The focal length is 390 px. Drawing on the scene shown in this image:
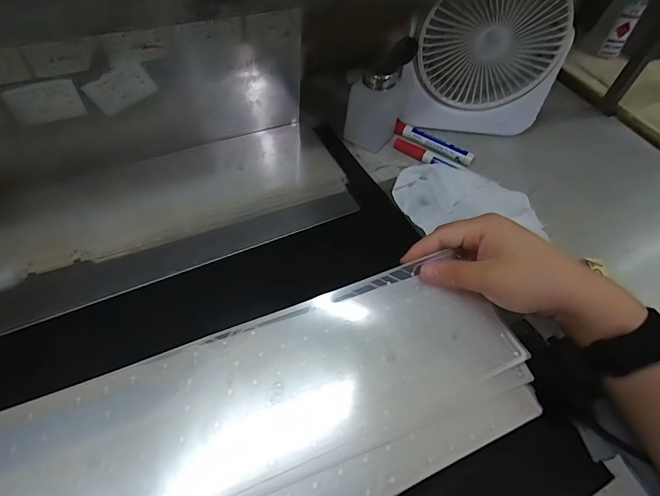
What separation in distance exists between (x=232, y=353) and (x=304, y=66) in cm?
50.2

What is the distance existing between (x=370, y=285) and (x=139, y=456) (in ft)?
0.682

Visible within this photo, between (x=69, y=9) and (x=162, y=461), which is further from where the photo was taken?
(x=162, y=461)

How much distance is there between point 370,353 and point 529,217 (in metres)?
0.270

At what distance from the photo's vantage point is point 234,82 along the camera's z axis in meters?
0.468

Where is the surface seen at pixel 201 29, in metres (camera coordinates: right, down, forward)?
(-0.129, -0.219, 0.395)

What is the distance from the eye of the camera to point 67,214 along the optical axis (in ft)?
1.415

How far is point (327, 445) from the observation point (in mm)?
271

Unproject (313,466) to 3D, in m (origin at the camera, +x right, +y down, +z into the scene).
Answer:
(-0.011, 0.146, 0.264)

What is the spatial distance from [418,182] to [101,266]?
35.9 cm

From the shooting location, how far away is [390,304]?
0.332 metres

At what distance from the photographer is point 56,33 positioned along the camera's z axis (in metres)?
0.223

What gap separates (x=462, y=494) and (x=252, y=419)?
16.9cm

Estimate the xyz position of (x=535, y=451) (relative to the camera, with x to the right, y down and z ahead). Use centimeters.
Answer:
(16.6, 16.4, 31.8)

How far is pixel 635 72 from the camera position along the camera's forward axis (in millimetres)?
536

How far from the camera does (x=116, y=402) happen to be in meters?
0.282

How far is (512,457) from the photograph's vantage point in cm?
31.6

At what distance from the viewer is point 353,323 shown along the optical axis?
1.063ft

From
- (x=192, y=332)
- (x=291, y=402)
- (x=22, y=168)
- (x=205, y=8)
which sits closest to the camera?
(x=205, y=8)

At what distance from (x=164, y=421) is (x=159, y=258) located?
0.546 feet

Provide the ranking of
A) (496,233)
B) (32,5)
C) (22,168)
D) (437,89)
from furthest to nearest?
(437,89) → (22,168) → (496,233) → (32,5)

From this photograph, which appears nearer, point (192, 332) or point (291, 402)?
point (291, 402)

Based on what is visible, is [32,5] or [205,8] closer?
[32,5]
